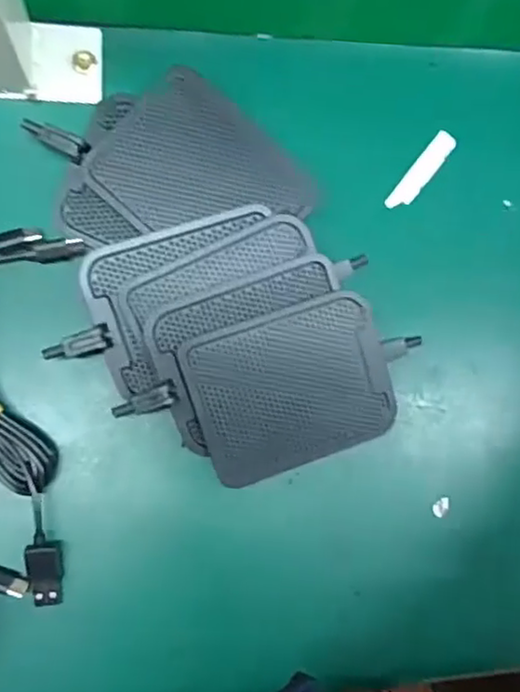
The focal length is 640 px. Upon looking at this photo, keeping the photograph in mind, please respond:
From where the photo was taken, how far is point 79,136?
0.328m

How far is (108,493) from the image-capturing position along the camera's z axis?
36.1 centimetres

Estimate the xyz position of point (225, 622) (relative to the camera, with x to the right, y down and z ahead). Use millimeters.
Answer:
(-19, 162, 362)

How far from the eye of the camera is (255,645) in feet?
1.175

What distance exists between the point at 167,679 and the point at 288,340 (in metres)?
0.200

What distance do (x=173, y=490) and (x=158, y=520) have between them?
0.75 inches

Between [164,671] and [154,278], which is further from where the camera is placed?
[164,671]

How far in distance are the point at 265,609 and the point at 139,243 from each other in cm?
21.9

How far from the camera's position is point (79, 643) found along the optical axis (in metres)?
0.338

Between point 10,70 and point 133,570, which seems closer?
point 10,70

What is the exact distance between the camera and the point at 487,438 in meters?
0.437

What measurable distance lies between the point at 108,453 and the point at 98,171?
15.2 centimetres

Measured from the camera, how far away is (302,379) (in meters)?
0.326

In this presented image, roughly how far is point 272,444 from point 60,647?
6.15 inches

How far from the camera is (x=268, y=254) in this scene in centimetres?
32.1

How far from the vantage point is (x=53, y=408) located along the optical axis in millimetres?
342

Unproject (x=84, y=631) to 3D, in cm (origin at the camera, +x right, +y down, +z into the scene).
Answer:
(-9.5, 15.6, 34.1)

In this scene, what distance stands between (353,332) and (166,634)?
0.654ft

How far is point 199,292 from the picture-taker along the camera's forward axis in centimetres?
31.5

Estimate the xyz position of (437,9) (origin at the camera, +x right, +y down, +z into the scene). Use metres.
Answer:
(0.120, -0.224, 0.441)

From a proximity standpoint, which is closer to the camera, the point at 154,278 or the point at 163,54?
the point at 154,278
